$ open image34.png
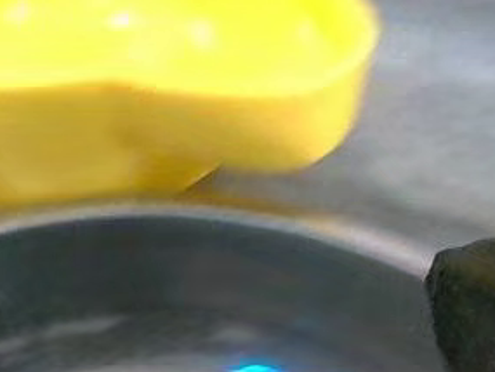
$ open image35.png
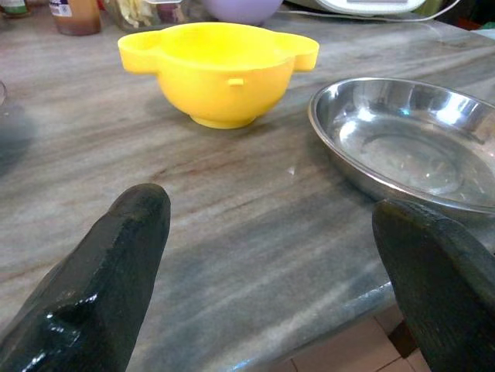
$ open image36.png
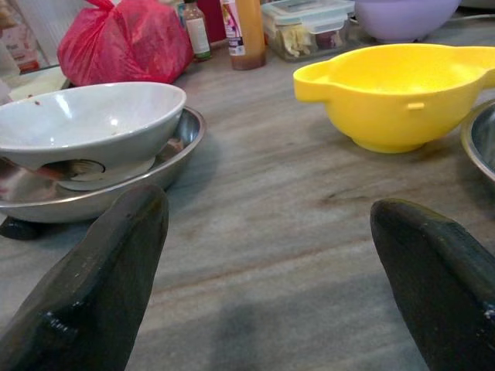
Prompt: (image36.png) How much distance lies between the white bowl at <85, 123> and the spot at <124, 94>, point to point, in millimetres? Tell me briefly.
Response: Estimated: 42 mm.

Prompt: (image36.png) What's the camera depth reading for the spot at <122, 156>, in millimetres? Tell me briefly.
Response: It's 198 mm away.

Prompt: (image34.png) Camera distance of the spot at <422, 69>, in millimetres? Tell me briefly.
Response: The depth is 213 mm.

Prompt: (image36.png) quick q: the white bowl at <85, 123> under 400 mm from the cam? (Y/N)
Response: Y.

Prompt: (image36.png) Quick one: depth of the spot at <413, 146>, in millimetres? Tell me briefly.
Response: Estimated at 213 mm.

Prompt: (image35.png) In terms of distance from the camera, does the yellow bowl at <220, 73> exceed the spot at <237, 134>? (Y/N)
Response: N.

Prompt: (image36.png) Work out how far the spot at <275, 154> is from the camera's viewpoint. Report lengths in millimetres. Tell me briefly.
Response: It's about 254 mm away.

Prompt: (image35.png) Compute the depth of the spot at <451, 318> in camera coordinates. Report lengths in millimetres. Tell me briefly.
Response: The depth is 65 mm.

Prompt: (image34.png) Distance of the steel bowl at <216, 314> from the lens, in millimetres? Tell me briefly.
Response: It's about 129 mm away.

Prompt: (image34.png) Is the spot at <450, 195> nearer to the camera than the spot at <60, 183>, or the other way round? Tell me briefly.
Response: Should be the spot at <60, 183>.

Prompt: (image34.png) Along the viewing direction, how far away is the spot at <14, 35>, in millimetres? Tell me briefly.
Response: Looks like 174 mm.

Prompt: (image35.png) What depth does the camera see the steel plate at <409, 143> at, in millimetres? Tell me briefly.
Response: Estimated at 239 mm.

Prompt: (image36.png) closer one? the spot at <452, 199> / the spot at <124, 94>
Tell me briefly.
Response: The spot at <452, 199>.

